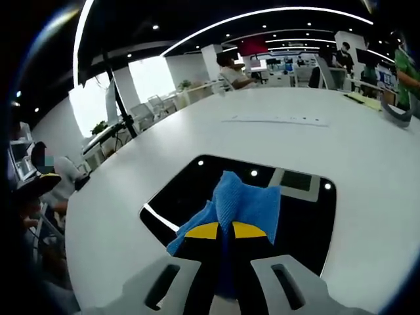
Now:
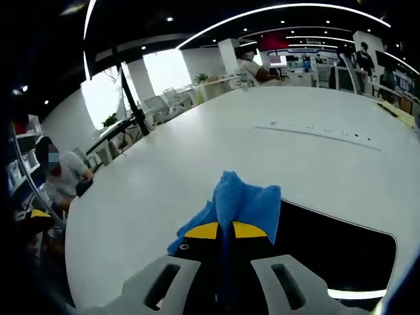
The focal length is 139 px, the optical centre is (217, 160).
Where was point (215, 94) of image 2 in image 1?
[198, 98]
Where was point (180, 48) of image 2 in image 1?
[164, 56]
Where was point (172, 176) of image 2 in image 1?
[158, 158]
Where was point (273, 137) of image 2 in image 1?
[233, 126]
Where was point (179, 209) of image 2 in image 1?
[162, 174]
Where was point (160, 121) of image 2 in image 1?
[145, 127]
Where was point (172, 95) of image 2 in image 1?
[157, 102]
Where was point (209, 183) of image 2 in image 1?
[183, 157]
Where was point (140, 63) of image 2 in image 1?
[126, 71]
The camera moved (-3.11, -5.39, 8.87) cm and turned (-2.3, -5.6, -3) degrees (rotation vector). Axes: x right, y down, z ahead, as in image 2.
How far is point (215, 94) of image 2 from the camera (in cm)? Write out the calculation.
Same point in image 1: (198, 98)
Lens distortion: too large to triangulate
Depth by eye: about 345.4 cm
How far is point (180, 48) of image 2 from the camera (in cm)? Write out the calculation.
Same point in image 1: (164, 56)
Lens distortion: too large to triangulate
Depth by eye: about 384.4 cm
